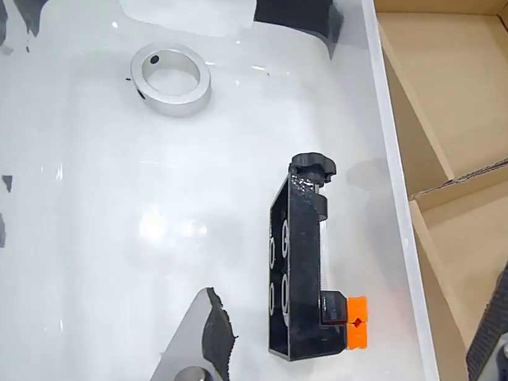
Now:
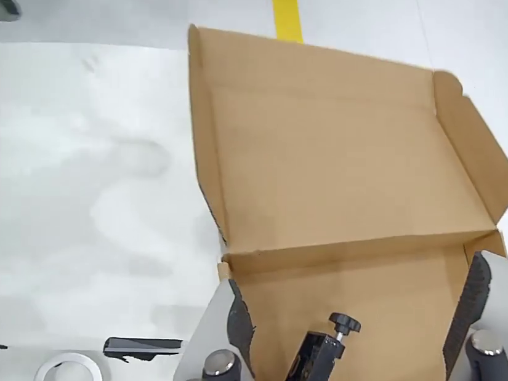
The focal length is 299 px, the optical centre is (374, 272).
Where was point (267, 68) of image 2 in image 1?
out of view
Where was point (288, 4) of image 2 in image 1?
out of view
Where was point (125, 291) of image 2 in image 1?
[207, 2]
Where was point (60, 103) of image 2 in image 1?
out of view
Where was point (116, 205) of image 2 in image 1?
out of view
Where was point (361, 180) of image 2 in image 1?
out of view
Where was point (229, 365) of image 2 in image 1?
on the gripper
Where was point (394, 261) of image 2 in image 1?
[447, 17]
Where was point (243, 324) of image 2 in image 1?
on the gripper
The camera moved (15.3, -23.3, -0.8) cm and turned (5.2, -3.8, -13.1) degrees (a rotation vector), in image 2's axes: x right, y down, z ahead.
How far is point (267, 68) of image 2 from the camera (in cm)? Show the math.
In image 1: out of view, so can't triangulate
Depth by eye ≈ 33.1 cm
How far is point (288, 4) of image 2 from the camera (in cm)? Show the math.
In image 1: out of view, so can't triangulate
Depth by eye ≈ 104.7 cm
